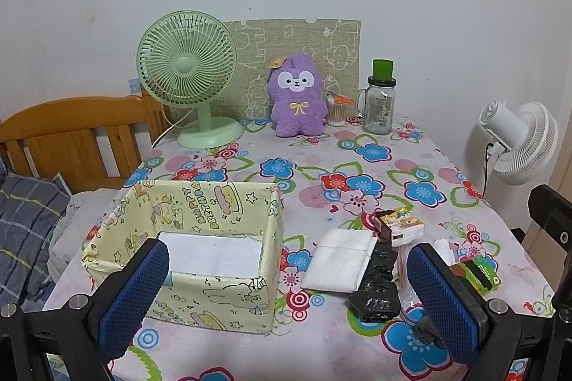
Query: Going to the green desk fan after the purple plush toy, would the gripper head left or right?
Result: left
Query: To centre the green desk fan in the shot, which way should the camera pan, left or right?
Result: left
